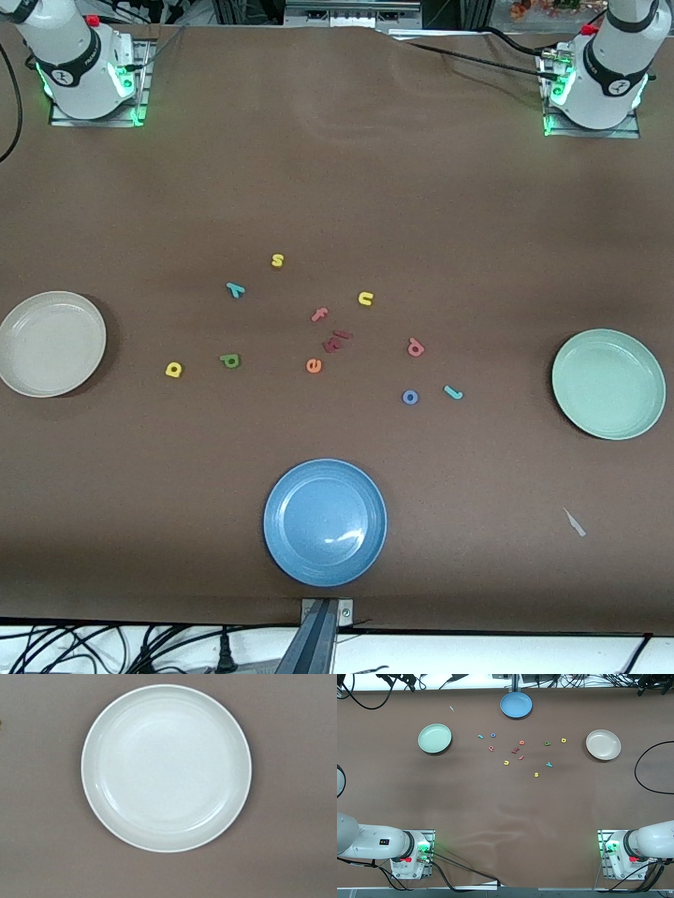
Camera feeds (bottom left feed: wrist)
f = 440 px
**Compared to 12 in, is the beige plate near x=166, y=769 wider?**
no

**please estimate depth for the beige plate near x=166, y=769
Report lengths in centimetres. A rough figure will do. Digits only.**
54

